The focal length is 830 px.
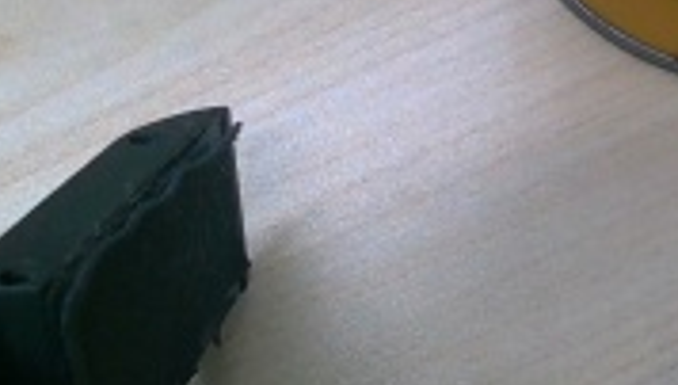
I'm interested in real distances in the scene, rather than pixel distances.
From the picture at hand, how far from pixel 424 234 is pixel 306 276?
15mm

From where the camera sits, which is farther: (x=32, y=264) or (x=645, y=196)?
(x=645, y=196)

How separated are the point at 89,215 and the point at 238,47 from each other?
0.179ft

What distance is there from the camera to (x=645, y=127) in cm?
10.6

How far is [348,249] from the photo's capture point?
10.7cm

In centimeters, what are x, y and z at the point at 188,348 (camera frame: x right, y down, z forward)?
(-1.3, 1.4, 8.3)

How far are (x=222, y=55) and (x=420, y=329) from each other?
0.160 feet

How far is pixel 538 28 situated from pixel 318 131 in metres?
0.035

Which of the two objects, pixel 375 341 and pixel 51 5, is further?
pixel 51 5

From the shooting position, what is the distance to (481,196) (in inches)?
4.20

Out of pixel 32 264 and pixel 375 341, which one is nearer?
pixel 32 264

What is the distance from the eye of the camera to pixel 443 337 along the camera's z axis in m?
0.101

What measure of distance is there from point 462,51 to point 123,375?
2.57 inches

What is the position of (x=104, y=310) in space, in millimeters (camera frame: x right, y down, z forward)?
(-17, 9, 69)

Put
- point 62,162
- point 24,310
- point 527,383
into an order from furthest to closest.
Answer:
point 62,162, point 527,383, point 24,310

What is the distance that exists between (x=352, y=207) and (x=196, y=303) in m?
0.031

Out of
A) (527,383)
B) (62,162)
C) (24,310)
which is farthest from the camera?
(62,162)

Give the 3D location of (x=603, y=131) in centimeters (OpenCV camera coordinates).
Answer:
(3.6, -0.8, 10.7)

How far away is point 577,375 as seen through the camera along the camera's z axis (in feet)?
0.315

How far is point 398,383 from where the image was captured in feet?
0.327

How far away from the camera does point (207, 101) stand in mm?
119

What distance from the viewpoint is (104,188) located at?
77 millimetres

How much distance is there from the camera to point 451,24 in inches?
4.63
